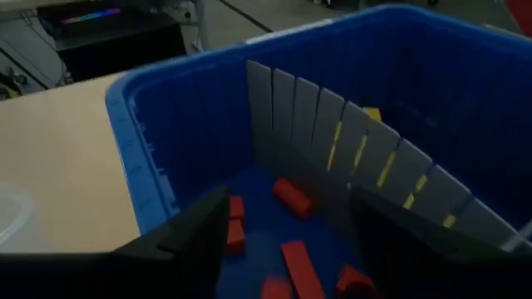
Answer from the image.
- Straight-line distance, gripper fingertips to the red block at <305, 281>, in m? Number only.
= 0.224
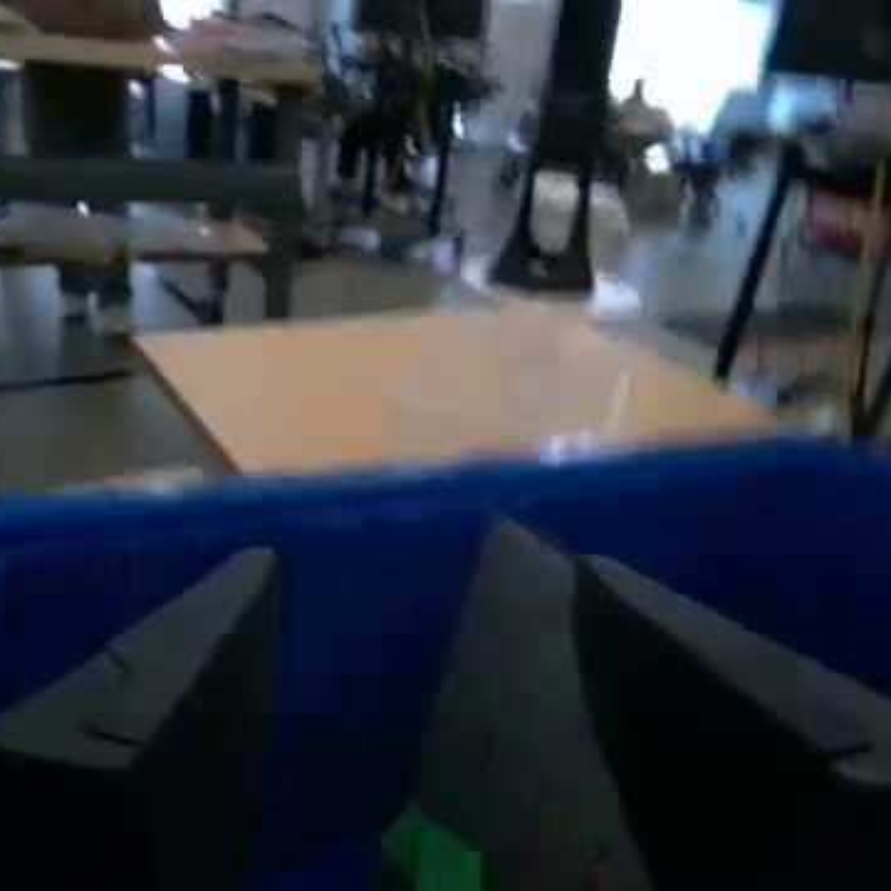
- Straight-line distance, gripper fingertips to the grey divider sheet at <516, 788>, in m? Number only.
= 0.262
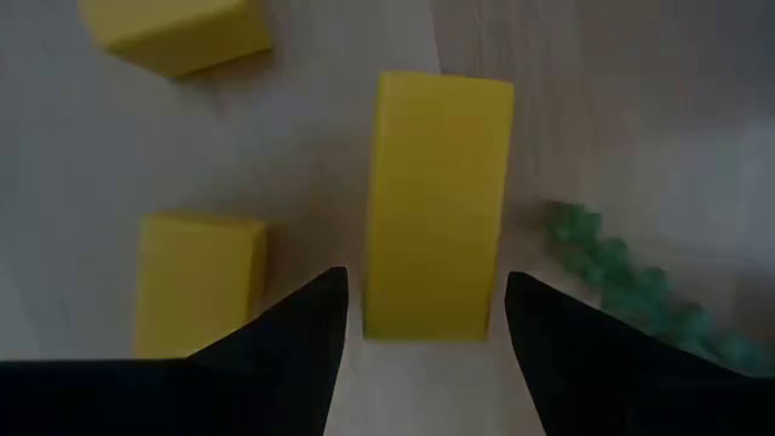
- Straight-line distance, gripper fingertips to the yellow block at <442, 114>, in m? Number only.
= 0.049
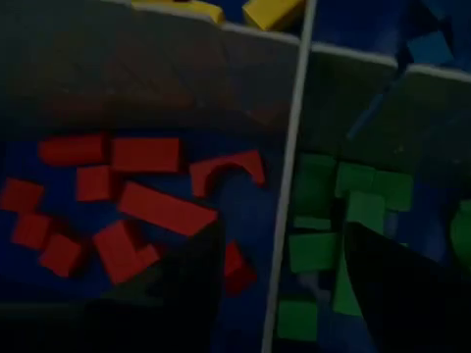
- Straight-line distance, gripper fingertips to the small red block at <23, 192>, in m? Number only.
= 0.304
